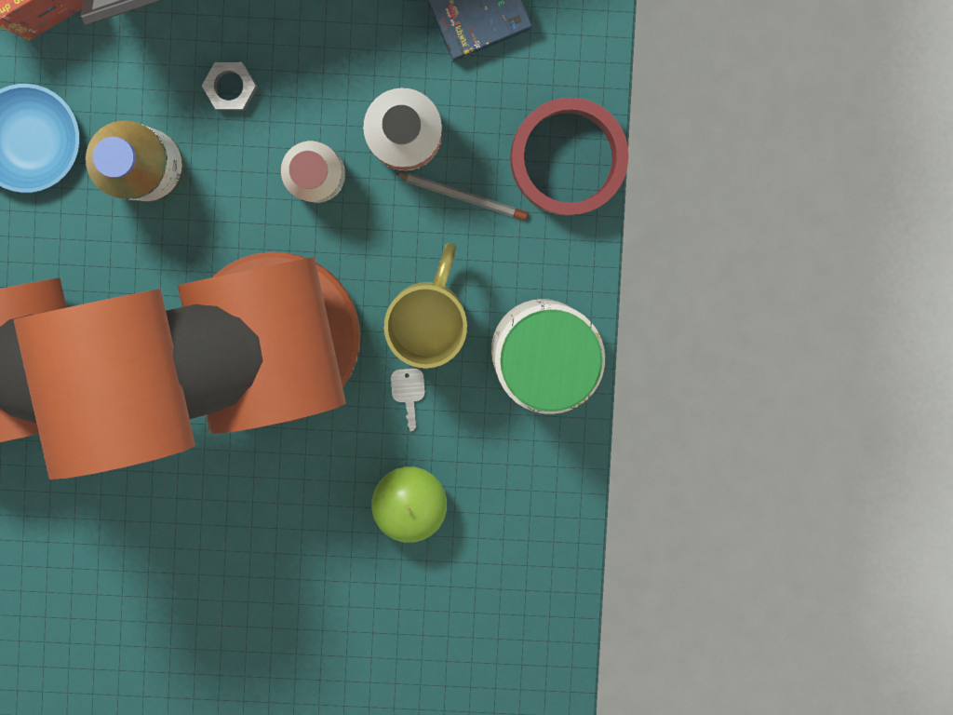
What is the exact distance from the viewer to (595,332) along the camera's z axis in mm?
1512

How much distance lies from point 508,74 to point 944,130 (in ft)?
3.001

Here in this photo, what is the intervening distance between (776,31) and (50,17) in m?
1.055

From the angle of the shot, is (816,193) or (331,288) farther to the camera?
(816,193)

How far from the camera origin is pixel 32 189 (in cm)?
160.2

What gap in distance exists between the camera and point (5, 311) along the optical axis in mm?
1511

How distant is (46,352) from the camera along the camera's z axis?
53.35 inches

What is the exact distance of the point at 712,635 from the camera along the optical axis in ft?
7.864

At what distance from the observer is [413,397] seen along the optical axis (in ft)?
5.378

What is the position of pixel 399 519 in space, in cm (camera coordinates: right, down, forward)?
(-6.3, 13.3, 159.2)

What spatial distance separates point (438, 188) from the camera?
162.5cm

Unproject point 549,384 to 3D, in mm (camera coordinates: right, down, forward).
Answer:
(56, 20, 1496)

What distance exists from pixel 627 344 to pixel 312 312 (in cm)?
94.7

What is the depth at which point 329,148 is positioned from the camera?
1556mm

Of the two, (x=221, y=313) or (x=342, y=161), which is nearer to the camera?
(x=221, y=313)

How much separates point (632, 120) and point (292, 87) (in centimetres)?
81.0

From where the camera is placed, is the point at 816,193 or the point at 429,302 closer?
the point at 429,302
